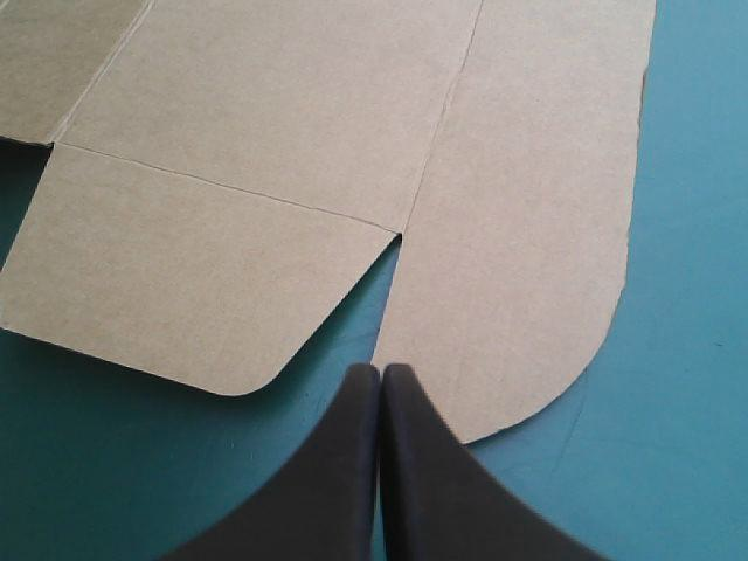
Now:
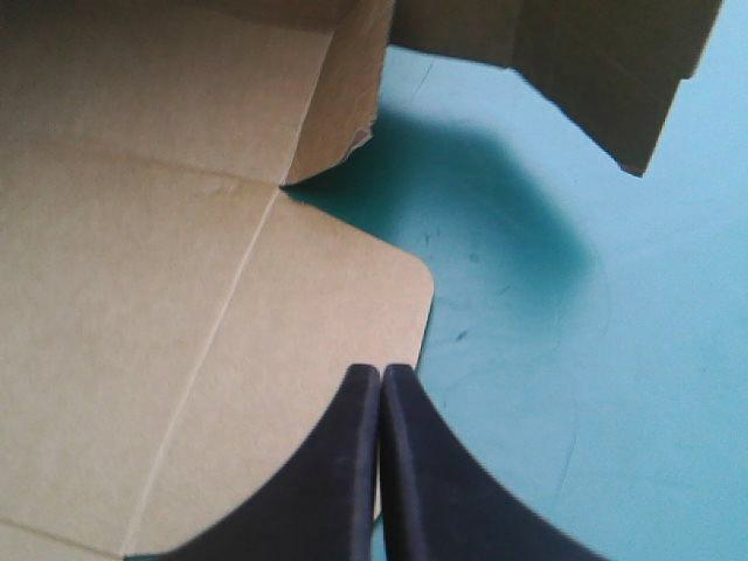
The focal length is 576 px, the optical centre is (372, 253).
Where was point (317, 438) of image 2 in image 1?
on the gripper
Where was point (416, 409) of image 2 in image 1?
on the gripper
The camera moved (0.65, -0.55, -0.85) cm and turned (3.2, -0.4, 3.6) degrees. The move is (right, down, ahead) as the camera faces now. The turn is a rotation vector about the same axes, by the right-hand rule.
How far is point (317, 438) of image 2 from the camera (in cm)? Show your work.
Same point in image 1: it moves with the camera, so can't triangulate
Depth by eye: about 8.8 cm
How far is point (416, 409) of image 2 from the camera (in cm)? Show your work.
Same point in image 1: it moves with the camera, so can't triangulate
Depth by eye: about 9.7 cm
